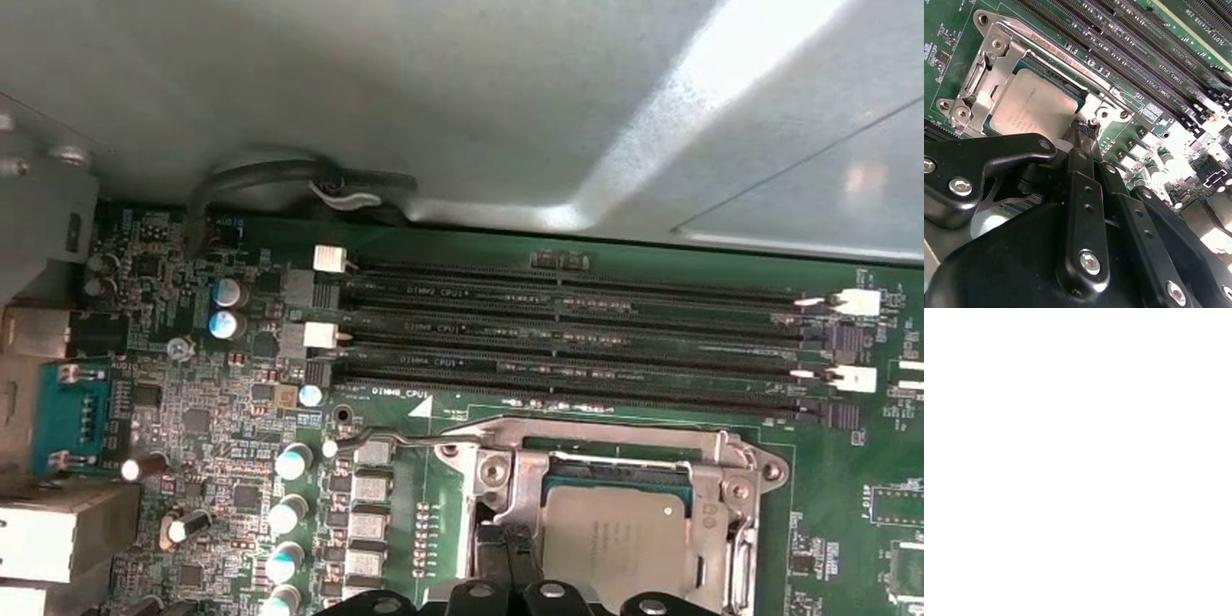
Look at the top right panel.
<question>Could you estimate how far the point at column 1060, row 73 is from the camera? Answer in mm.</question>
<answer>approx. 140 mm</answer>
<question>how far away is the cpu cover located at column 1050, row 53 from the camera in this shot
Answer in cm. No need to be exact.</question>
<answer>approx. 13 cm</answer>
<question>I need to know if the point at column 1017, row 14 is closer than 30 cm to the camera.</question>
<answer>yes</answer>
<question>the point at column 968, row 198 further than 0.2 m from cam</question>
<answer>no</answer>
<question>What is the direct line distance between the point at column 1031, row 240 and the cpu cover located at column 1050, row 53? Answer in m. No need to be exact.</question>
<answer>approx. 0.10 m</answer>
